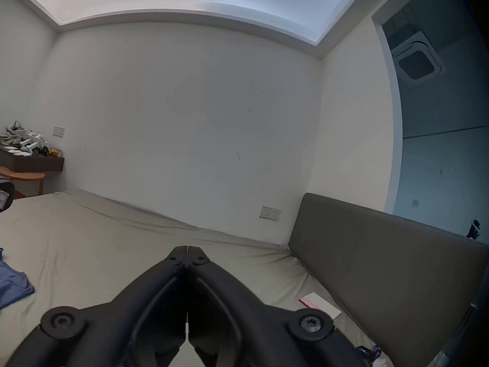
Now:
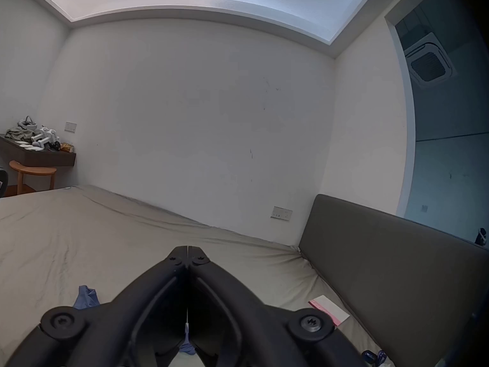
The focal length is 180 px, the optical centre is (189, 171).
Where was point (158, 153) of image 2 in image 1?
[145, 156]
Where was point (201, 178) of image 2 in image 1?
[189, 180]
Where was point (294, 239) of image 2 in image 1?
[283, 238]
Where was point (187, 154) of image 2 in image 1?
[175, 156]
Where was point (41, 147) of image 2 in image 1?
[29, 152]
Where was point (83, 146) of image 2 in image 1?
[71, 150]
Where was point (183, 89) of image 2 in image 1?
[170, 93]
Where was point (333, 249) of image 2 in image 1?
[323, 246]
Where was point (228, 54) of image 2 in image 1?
[214, 57]
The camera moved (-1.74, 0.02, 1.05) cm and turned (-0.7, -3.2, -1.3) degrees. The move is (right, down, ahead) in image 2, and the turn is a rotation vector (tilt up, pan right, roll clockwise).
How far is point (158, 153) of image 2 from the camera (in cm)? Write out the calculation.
Same point in image 1: (145, 156)
Lens distortion: small
Without the rotation = (145, 156) rotated by (0.7, 3.2, 1.3) degrees = (156, 153)
Parallax in x = 156 - 158 = -2 px, too small to triangulate
Depth: about 147.4 cm
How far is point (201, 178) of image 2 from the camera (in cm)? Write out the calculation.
Same point in image 1: (189, 180)
Lens distortion: small
Without the rotation = (189, 180) rotated by (0.7, 3.2, 1.3) degrees = (199, 178)
Parallax in x = 199 - 201 = -2 px, too small to triangulate
Depth: about 142.5 cm
